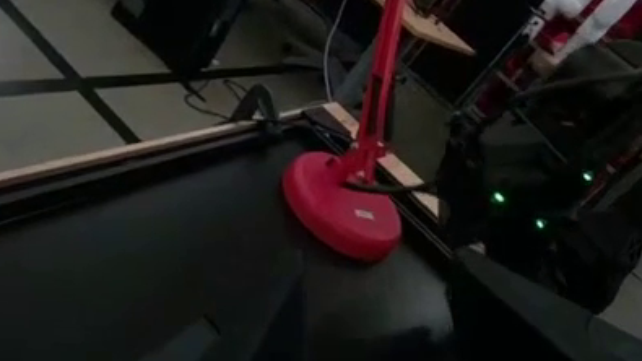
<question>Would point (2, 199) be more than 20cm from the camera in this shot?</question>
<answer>Yep.</answer>
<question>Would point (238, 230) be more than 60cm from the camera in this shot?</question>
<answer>Nope.</answer>
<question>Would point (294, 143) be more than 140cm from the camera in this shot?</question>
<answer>Nope.</answer>
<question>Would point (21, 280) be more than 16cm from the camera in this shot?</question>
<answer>Yep.</answer>
